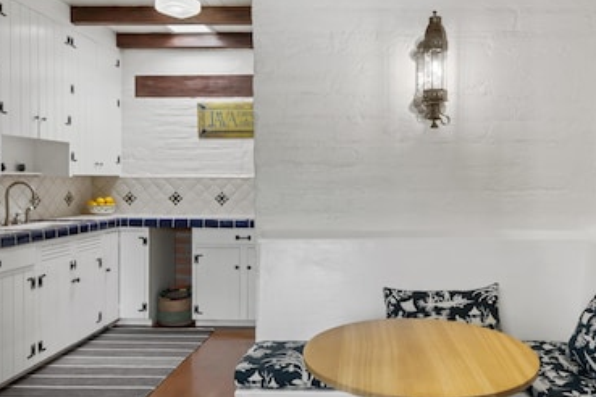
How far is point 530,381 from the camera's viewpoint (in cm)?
151

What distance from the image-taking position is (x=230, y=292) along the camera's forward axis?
15.9 feet

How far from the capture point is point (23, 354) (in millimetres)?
3761

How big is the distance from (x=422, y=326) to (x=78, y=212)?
13.8 feet

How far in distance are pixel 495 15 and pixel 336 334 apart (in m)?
1.95

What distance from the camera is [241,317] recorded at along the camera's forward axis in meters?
4.84

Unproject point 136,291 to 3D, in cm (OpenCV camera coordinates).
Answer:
(-140, 82, 500)

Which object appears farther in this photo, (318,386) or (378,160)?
(378,160)

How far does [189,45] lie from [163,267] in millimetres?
2118

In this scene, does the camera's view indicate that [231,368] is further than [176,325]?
No

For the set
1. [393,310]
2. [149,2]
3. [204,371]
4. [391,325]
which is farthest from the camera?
[149,2]

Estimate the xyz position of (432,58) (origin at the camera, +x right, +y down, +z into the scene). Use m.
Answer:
(0.69, -0.71, 2.65)

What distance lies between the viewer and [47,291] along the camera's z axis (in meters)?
4.00

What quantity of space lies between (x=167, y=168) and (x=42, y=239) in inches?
70.2

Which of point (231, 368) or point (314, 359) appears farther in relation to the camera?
point (231, 368)

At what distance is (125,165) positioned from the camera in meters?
5.60

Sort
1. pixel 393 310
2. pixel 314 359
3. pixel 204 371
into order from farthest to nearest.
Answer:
pixel 204 371 > pixel 393 310 > pixel 314 359

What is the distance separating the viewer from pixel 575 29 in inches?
108

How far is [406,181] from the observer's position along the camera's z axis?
291cm

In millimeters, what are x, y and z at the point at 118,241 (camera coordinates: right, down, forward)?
(-1564, 374, 5024)

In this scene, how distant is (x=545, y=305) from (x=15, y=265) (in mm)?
3185

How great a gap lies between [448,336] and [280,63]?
1.73 metres

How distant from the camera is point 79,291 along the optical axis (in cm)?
441
